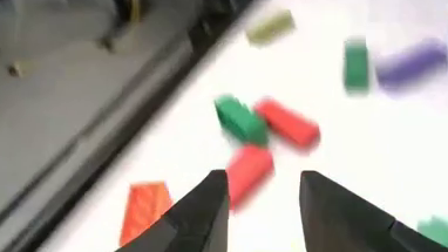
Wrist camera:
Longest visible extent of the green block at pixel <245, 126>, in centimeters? Approx. 7.0 cm.
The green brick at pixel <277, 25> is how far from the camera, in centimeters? Approx. 54.7 cm.
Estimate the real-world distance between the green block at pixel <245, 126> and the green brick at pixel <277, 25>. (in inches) Approx. 9.6 in.
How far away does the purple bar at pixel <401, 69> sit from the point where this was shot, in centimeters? Approx. 39.8 cm.
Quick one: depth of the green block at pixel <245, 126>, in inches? Approx. 14.2 in.
